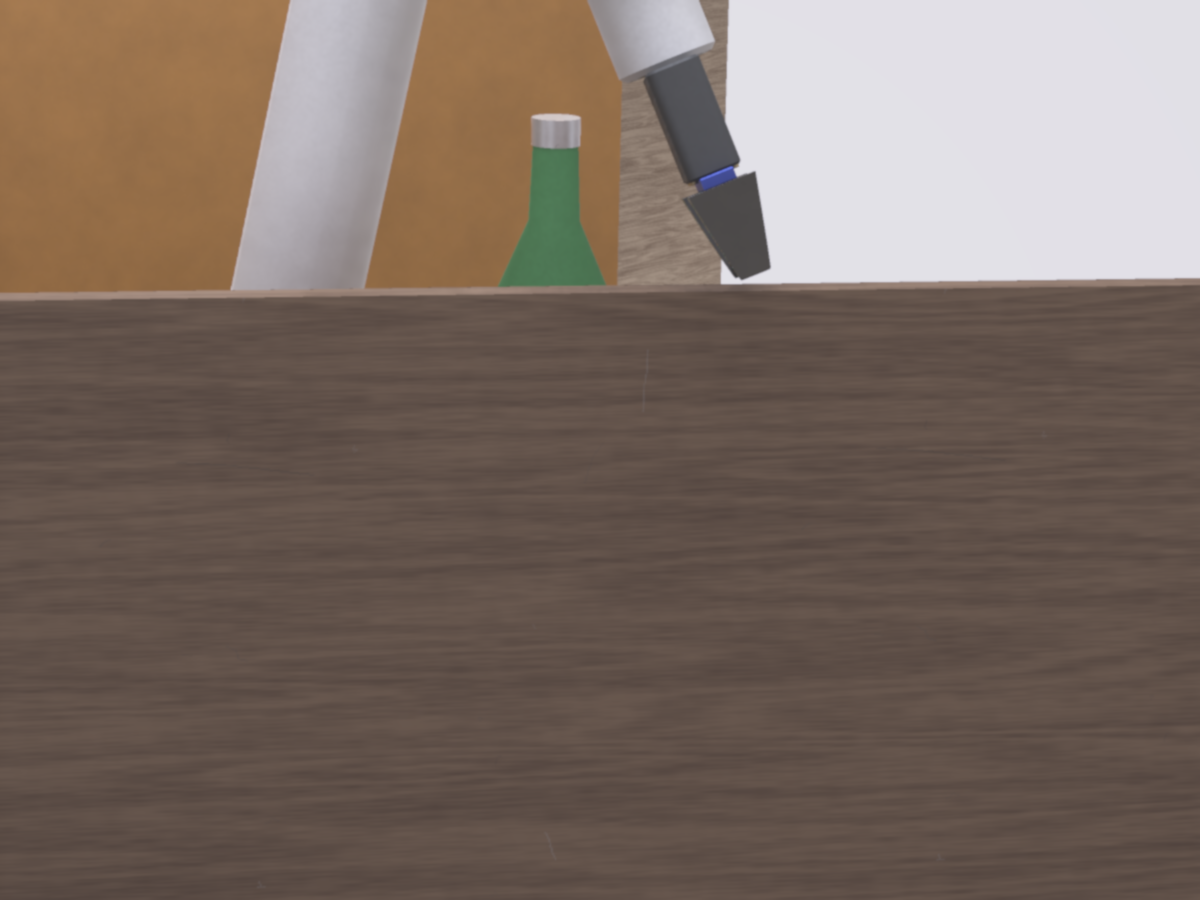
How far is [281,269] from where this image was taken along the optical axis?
215.0 cm

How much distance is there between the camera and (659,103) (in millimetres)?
1967

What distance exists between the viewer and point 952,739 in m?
2.10

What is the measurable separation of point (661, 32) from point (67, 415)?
0.34 m

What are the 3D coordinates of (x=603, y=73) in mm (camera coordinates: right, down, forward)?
(3, -370, 3996)

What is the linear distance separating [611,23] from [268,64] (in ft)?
6.50

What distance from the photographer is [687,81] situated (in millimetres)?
1965

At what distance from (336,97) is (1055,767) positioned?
1.675ft

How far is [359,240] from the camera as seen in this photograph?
215.7 centimetres

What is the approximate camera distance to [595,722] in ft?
6.75

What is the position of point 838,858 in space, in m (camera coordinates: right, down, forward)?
(0.123, 0.211, 2.098)

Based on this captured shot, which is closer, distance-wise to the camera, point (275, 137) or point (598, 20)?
point (598, 20)

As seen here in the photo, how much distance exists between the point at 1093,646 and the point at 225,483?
45.9 cm

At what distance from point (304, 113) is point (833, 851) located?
47.2 centimetres

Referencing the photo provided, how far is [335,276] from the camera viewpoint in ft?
7.07

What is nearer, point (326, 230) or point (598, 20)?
point (598, 20)

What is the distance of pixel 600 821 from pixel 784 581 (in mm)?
154

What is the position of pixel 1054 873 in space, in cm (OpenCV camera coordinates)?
(23.7, 22.1, 212.3)

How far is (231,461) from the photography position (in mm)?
1992

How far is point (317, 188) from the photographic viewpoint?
6.999 ft
